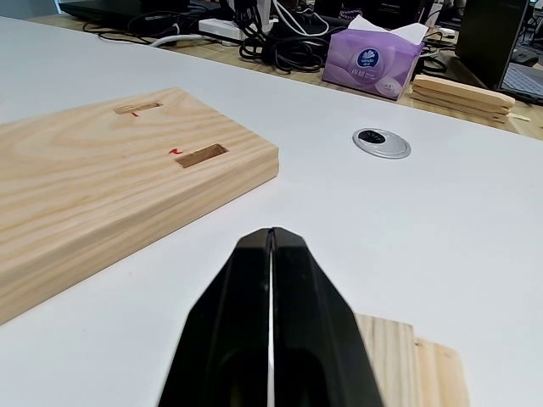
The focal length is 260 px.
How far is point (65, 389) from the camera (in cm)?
9.5
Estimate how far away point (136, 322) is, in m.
0.12
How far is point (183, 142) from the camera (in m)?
0.18
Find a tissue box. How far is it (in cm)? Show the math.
Location: (374, 63)
Endpoints: (329, 48), (412, 71)
Size in the image = sqrt((412 - 329)^2 + (71 - 48)^2) = 86 px
True size: about 12.3 cm
Distance from the camera = focal length * true size / size in the image = 260 * 12.3 / 86 = 37.2 cm
